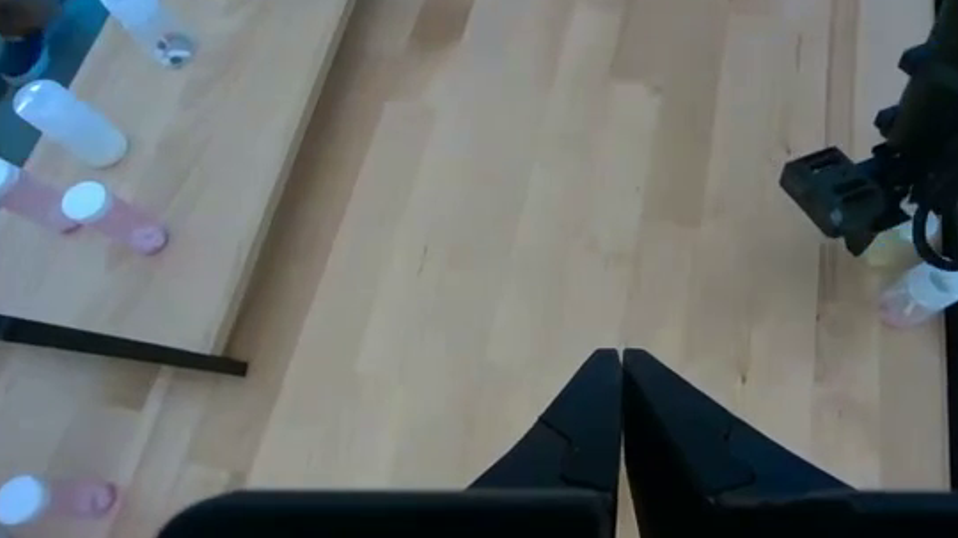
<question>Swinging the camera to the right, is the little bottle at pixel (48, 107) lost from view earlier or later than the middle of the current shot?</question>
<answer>earlier</answer>
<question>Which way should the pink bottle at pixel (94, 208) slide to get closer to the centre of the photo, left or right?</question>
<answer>right</answer>
